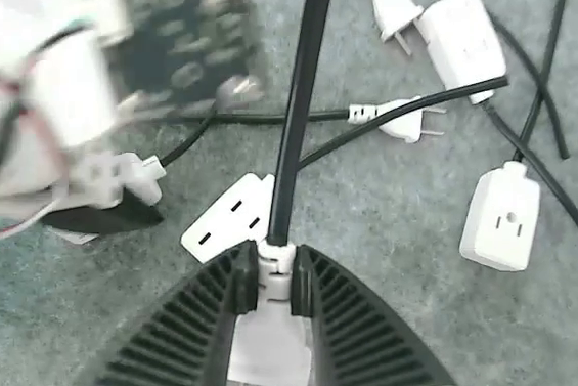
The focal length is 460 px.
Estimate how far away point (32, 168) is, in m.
0.124
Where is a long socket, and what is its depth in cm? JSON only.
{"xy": [461, 40], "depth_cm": 24.1}
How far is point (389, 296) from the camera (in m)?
0.252
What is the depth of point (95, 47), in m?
0.100
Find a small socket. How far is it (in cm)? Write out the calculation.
Location: (501, 215)
Opposite edges: (490, 267), (517, 161)
Span in the image = sqrt((517 - 490)^2 + (267 - 161)^2) = 109 px
Actual span ≈ 5.9 cm
Depth = focal length * actual span / span in the image = 460 * 5.9 / 109 = 24.9 cm
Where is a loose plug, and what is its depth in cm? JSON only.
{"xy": [400, 122], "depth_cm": 24.5}
